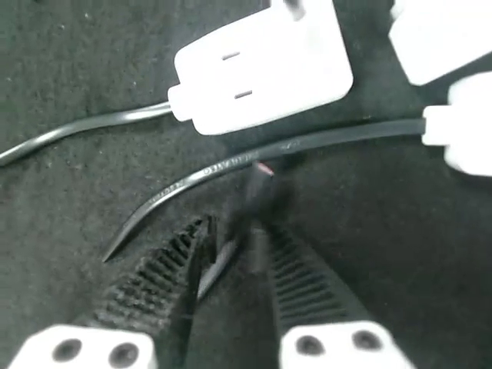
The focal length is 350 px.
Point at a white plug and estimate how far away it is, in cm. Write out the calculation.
Position in the image: (460, 138)
Edges: (457, 81), (457, 169)
Size in the image = 169 − 81 = 88 px
Actual size ≈ 2.6 cm
Distance = focal length × actual size / size in the image = 350 × 2.6 / 88 = 10.3 cm
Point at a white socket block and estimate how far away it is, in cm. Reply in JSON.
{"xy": [260, 69], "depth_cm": 9.7}
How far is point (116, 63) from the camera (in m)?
0.13
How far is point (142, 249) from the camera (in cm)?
13.7
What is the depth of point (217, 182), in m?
0.13
